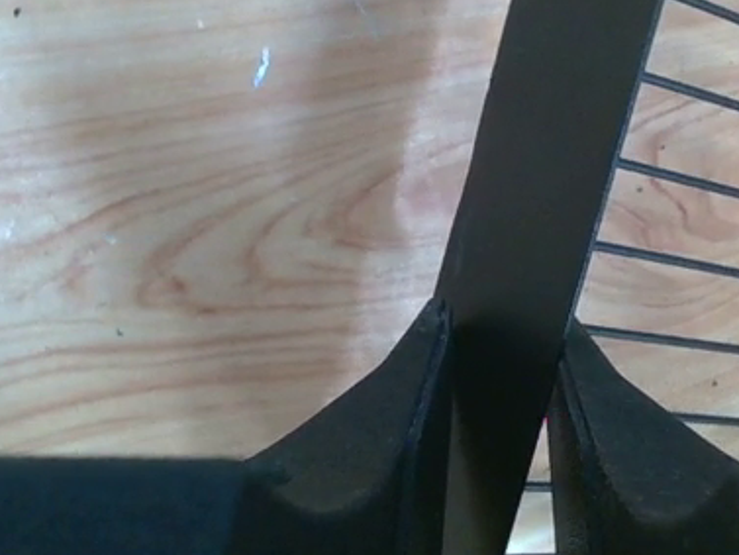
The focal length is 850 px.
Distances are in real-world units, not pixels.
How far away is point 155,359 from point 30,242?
32mm

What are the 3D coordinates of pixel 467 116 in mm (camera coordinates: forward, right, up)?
(178, 21, 34)

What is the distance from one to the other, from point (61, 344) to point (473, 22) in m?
0.101

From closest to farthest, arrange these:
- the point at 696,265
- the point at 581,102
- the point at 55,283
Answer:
the point at 581,102 < the point at 55,283 < the point at 696,265

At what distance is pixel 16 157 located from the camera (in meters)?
0.157

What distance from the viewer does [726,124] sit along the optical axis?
19.9cm

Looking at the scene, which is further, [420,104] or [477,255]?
[420,104]

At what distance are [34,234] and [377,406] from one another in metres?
0.090

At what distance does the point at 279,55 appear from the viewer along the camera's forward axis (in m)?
0.164

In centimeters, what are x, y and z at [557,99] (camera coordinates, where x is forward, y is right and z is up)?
(12.9, 2.9, 2.8)

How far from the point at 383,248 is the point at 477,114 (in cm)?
3.5

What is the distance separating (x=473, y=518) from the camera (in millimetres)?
126

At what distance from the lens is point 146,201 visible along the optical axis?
16.5cm

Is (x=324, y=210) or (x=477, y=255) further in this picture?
(x=324, y=210)

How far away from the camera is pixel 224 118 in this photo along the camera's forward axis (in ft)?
0.540

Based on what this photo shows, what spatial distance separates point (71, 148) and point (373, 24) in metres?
0.060

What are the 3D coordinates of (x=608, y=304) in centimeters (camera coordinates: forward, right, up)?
(20.3, 5.9, -0.7)

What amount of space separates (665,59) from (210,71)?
0.103 meters

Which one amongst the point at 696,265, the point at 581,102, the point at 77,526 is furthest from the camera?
the point at 696,265

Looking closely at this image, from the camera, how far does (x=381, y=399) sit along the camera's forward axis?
0.332ft

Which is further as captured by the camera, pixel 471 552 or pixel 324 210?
pixel 324 210

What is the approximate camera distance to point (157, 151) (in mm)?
163

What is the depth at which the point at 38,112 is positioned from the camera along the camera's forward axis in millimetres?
156
